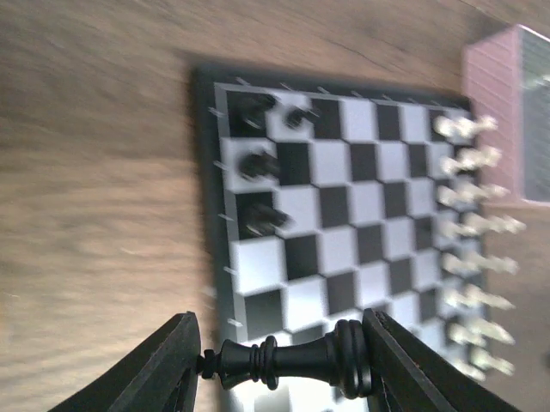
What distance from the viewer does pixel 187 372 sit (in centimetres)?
6.2

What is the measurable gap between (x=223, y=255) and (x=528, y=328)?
0.42m

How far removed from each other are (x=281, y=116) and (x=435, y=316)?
0.22 meters

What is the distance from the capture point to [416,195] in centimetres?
28.7

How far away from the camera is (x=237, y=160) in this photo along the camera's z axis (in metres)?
0.21

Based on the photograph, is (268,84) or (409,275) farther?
(409,275)

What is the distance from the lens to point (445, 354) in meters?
0.30

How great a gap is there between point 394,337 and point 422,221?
0.783 ft

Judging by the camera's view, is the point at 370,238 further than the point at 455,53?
No

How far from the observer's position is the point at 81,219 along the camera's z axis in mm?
178

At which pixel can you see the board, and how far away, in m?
[344,206], 0.247 m

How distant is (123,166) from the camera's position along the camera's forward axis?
189 millimetres

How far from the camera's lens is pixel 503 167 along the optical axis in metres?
0.32

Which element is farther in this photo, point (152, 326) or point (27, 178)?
point (152, 326)

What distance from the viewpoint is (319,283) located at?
0.23m

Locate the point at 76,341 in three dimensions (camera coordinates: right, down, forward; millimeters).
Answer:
(-107, 70, 176)

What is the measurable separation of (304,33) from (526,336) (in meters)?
0.44

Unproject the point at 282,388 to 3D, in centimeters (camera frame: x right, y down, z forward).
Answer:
(0.3, 11.8, 22.0)
